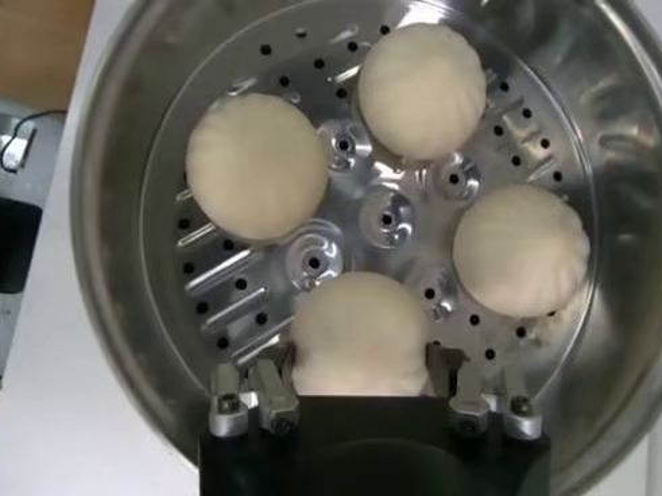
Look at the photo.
lens-to-spot at (x=599, y=143) distance = 24.8 centimetres.
depth reading for the spot at (x=128, y=54) = 22.9 centimetres.
the spot at (x=256, y=38) depth value = 25.4 centimetres.
the spot at (x=16, y=68) / the spot at (x=599, y=143) distance = 136.5 centimetres.
closer one (the spot at (x=372, y=225), the spot at (x=16, y=68)) = The spot at (x=372, y=225).
farther from camera (the spot at (x=162, y=27) vs the spot at (x=441, y=165)) = The spot at (x=441, y=165).
